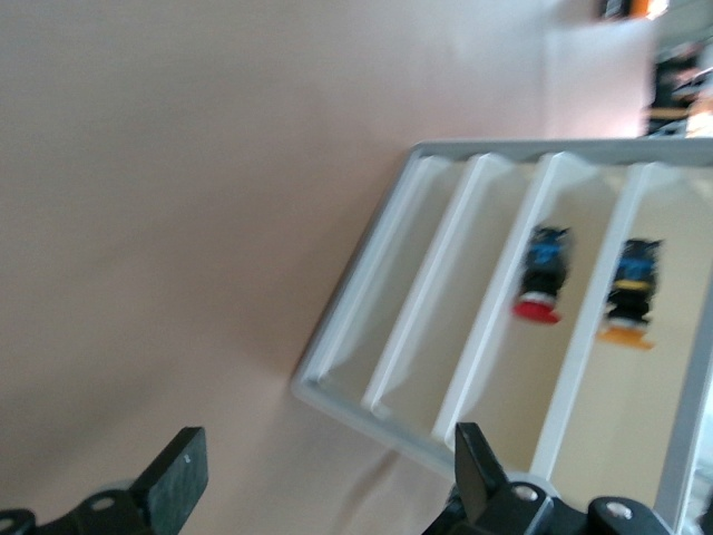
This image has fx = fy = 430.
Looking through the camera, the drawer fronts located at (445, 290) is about 37.9 cm away.
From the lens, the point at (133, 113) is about 25.3 cm away.
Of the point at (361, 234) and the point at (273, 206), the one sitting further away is the point at (361, 234).
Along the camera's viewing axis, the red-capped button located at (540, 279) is 34.9 cm out.
